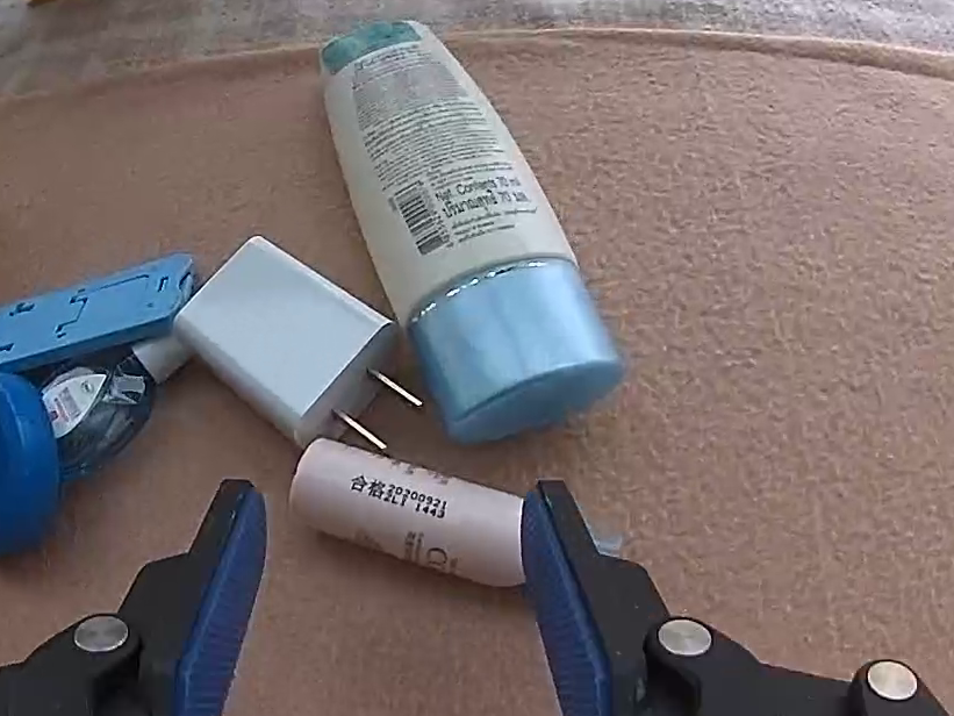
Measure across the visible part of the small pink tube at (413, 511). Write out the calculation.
Actual span ≈ 2.0 cm
Endpoints: (399, 559), (427, 469)
Span in the image = sqrt((427 - 399)^2 + (559 - 469)^2) = 94 px
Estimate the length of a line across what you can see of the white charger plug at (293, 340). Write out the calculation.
Actual span ≈ 5.0 cm
Endpoints: (214, 273), (367, 402)
Span in the image = sqrt((367 - 214)^2 + (402 - 273)^2) = 200 px
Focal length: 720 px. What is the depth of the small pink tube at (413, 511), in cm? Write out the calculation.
Distance from the camera = focal length * actual span / span in the image = 720 * 2.0 / 94 = 15.3 cm
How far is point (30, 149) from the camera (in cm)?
25.2
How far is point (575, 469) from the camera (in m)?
0.16
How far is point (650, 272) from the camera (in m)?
0.18
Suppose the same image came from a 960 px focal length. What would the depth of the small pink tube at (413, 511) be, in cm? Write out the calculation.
Distance from the camera = focal length * actual span / span in the image = 960 * 2.0 / 94 = 20.4 cm
